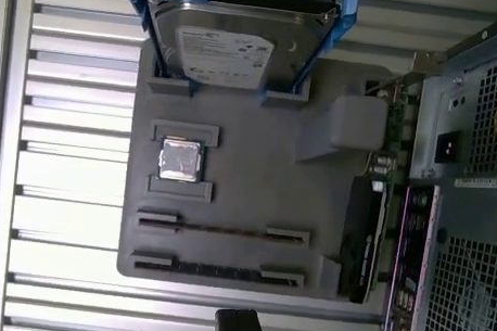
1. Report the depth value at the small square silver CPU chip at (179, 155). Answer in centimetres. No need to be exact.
35 cm.
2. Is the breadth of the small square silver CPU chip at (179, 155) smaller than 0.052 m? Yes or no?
Yes.
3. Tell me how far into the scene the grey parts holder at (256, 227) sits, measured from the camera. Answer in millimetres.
368 mm.
